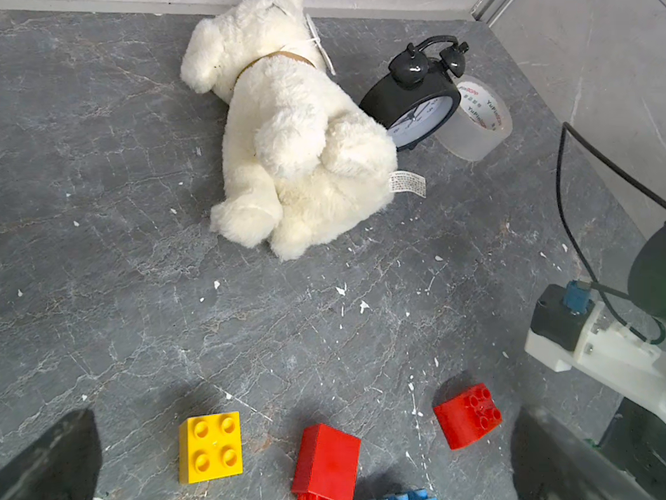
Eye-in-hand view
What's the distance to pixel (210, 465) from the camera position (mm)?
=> About 258mm.
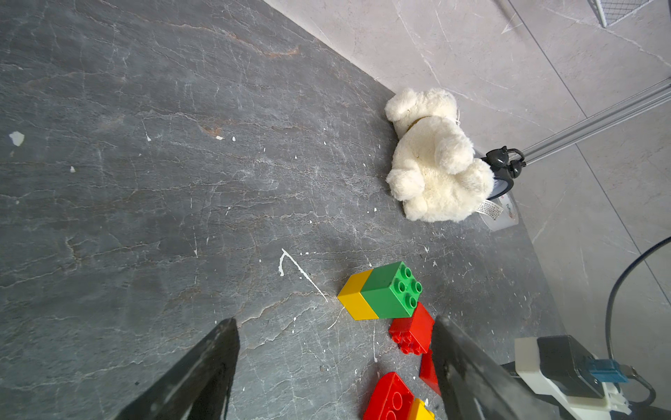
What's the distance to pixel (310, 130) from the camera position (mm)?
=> About 328mm.
